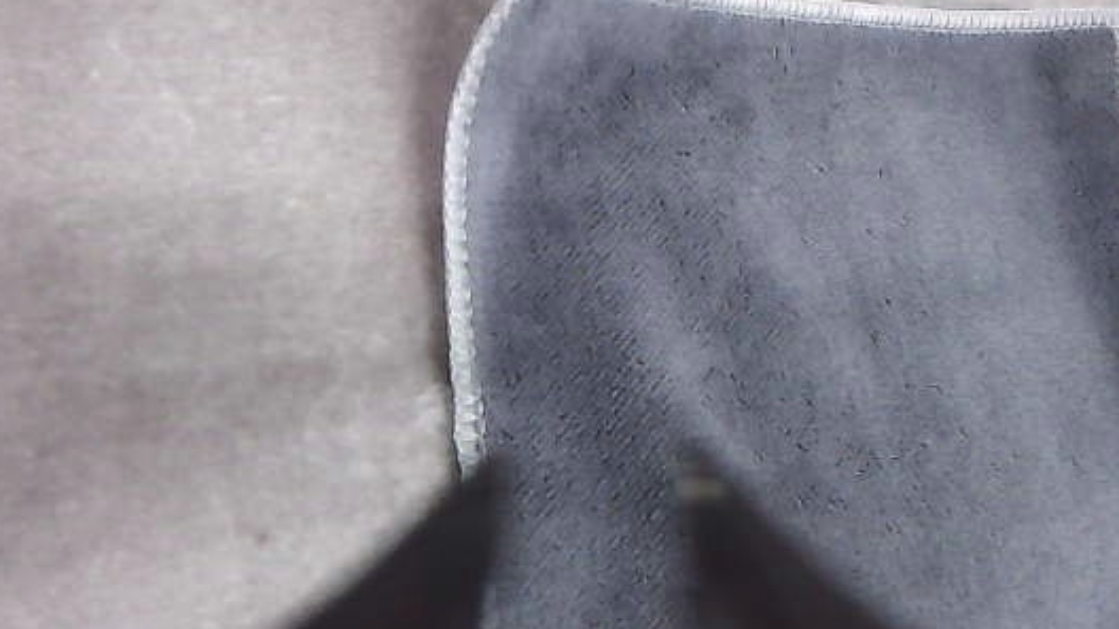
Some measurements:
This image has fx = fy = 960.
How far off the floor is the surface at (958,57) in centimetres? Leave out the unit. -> 0.0
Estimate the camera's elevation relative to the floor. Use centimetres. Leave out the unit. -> 21.1
